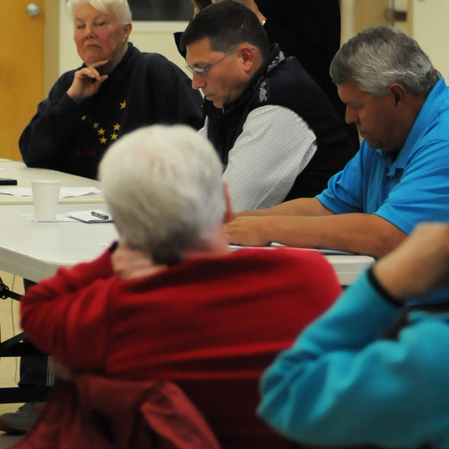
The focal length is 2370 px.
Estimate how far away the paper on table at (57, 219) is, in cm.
557.4
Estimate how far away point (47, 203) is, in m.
5.527
